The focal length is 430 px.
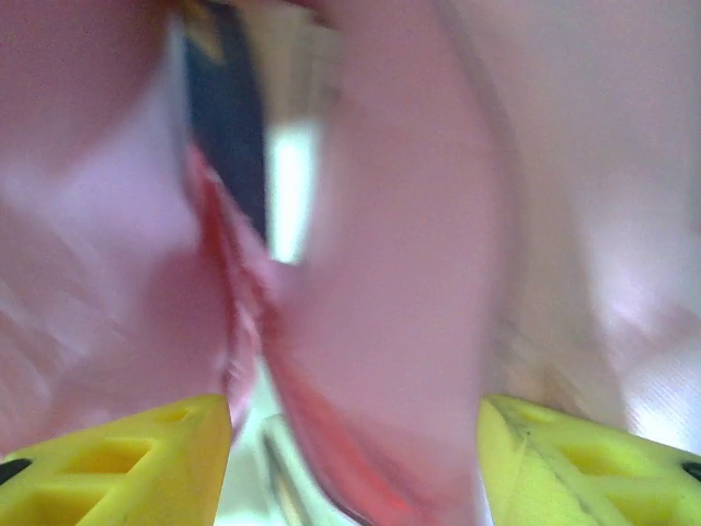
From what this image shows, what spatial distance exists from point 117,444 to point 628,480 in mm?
79

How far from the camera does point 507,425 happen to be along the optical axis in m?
0.08

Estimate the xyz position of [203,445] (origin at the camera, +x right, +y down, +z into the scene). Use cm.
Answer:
(-2.7, 3.4, 7.9)

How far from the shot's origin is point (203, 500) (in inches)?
3.14

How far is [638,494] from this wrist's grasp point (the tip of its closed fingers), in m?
0.05

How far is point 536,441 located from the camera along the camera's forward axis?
7.0 cm

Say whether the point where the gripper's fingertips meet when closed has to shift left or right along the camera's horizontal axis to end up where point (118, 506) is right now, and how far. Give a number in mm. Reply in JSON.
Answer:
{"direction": "left", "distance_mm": 31}

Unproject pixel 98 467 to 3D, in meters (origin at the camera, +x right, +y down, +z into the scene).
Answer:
(-0.041, 0.034, 0.070)

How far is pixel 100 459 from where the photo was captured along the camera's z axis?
0.07 m

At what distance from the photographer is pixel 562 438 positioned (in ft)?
0.23

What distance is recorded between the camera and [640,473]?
6.4cm

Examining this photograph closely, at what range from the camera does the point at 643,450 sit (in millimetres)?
66

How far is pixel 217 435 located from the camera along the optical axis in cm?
8.7

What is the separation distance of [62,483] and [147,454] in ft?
0.04

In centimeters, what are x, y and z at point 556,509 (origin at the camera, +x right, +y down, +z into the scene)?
(2.9, 3.5, 6.0)

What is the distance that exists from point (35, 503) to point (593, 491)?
75 millimetres

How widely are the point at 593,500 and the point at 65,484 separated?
0.233 feet

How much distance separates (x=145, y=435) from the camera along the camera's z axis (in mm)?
72

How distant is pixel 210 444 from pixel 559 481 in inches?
2.42

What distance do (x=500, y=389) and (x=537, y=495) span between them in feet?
0.08
